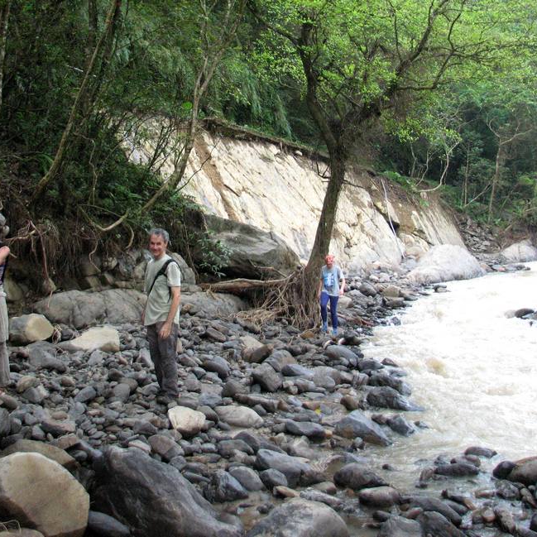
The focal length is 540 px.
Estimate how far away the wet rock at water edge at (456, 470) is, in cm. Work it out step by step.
Endpoints: (434, 469), (479, 469)
True span ≈ 37.2 cm
Span in the image = 479 − 434 = 45 px
Depth = focal length × true span / span in the image = 540 × 37.2 / 45 = 446.4 cm
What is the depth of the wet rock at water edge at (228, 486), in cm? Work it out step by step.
Endpoints: (203, 491), (247, 491)
True span ≈ 32.5 cm
Span in the image = 247 − 203 = 44 px
Depth = focal length × true span / span in the image = 540 × 32.5 / 44 = 398.9 cm
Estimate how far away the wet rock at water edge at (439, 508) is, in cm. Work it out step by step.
Endpoints: (408, 496), (461, 519)
True span ≈ 40.5 cm
Span in the image = √((461 − 408)² + (519 − 496)²) = 58 px
Depth = focal length × true span / span in the image = 540 × 40.5 / 58 = 377.1 cm
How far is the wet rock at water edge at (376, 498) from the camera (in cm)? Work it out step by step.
Endpoints: (358, 499), (400, 496)
True span ≈ 30.9 cm
Span in the image = √((400 − 358)² + (499 − 496)²) = 42 px
Depth = focal length × true span / span in the image = 540 × 30.9 / 42 = 397.3 cm
